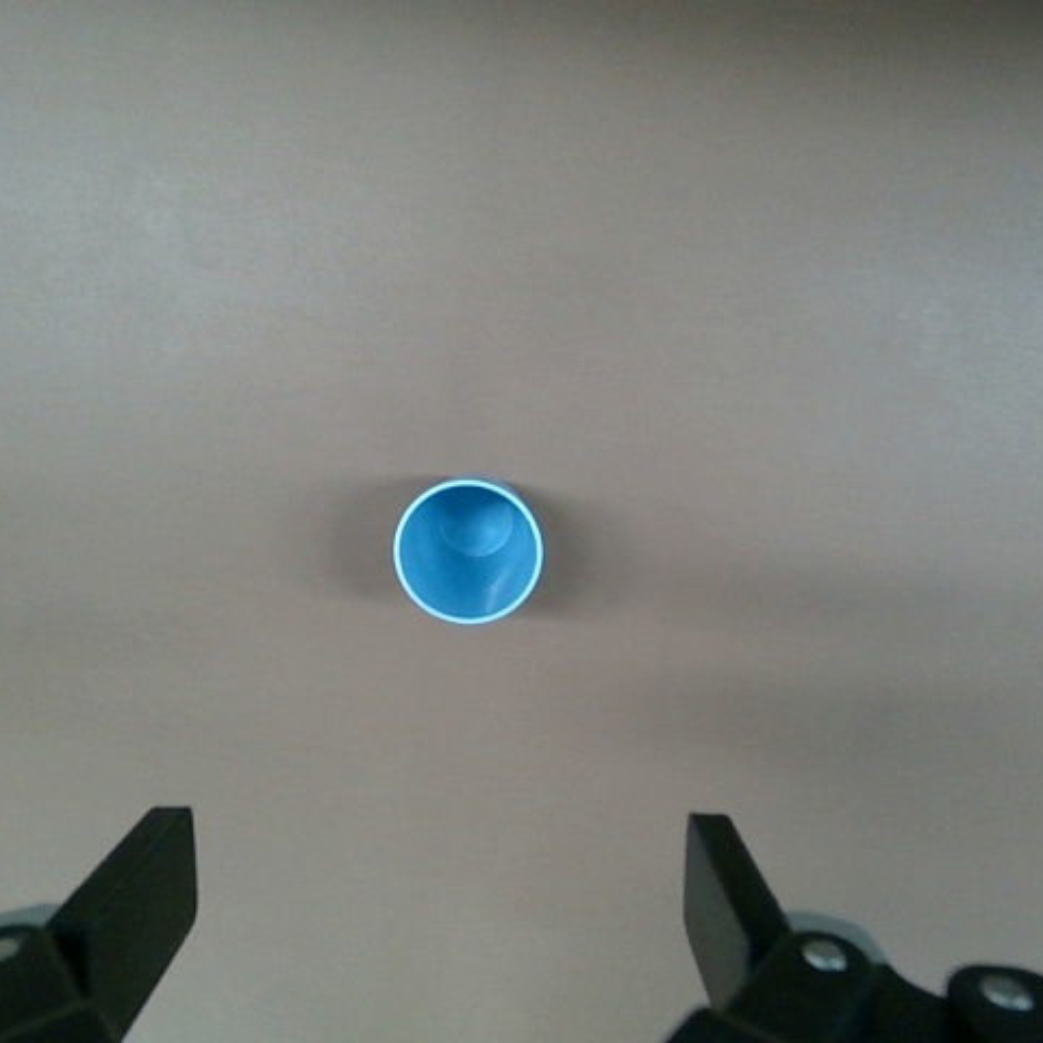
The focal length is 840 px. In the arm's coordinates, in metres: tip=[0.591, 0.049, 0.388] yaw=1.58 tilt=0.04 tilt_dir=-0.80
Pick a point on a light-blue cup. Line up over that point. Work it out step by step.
Light-blue cup: pixel (470, 553)
Going straight down, the gripper lands at: (499, 530)
Error right in the picture ≈ -0.019 m
Error up in the picture ≈ -0.015 m
Picture right, in the arm's axes = (cos(yaw), sin(yaw)) = (cos(1.58), sin(1.58)) = (-0.009, 1.000)
Picture up, in the arm's axes = (-sin(yaw), cos(yaw)) = (-1.000, -0.009)
Move = error right × picture right + error up × picture up = -0.019 × (-0.009, 1.000) + (-0.015) × (-1.000, -0.009) = (0.015, -0.019) m
Target = tip + move = (0.591, 0.049) + (0.015, -0.019) = (0.606, 0.030) m
Distance to move = √(0.015² + (-0.019)²) = 0.024 m
Lined up before moving (within 0.02 m)? 0.024 ≥ 0.02, so no
